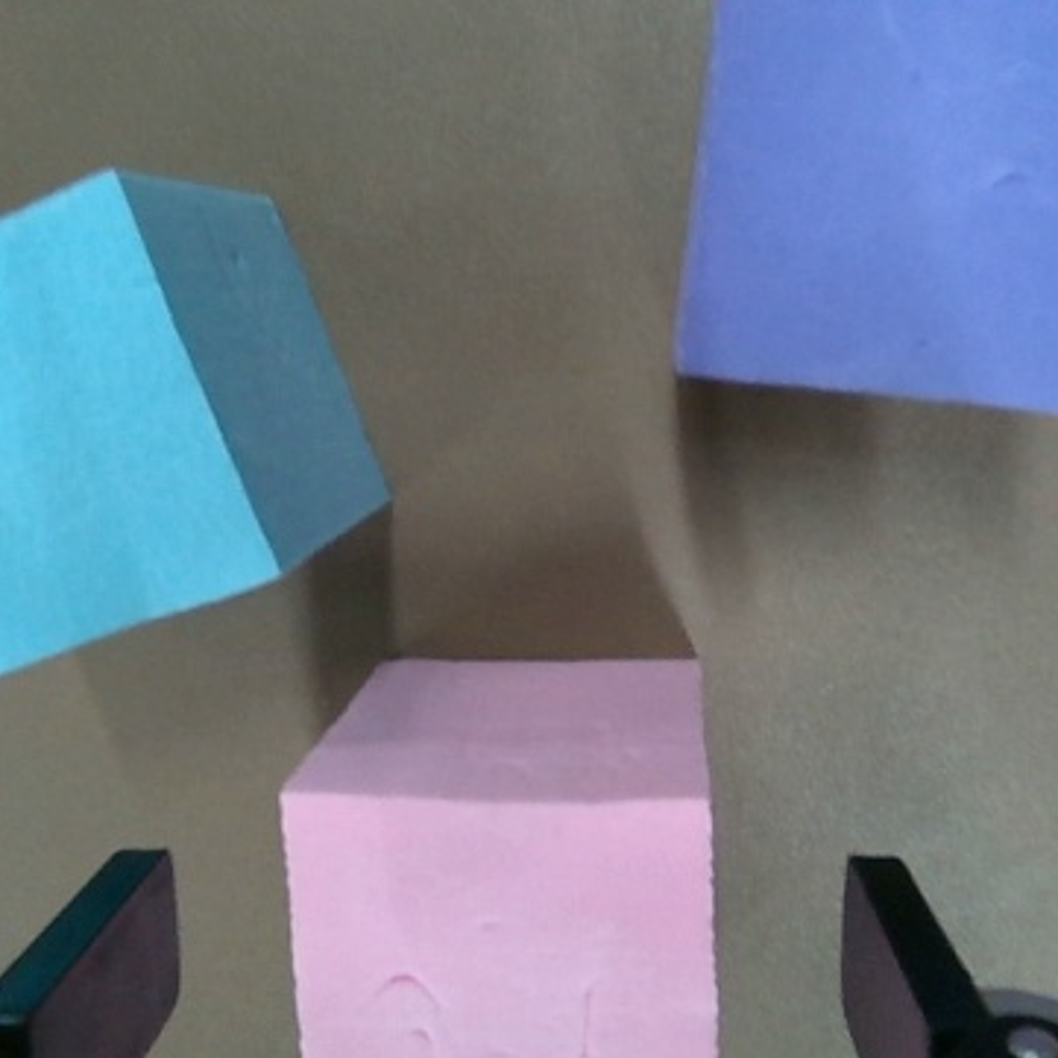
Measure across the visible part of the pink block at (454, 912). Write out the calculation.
Actual size ≈ 6.1 cm
Endpoints: (291, 912), (710, 912)
Size in the image = 710 - 291 = 419 px
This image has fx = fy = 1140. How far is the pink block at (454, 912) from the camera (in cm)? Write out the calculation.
Depth = focal length * actual size / size in the image = 1140 * 6.1 / 419 = 16.6 cm
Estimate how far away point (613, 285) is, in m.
0.205
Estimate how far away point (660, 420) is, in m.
0.208
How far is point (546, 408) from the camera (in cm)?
21.0
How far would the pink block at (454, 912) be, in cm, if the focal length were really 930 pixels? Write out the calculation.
Depth = focal length * actual size / size in the image = 930 * 6.1 / 419 = 13.5 cm
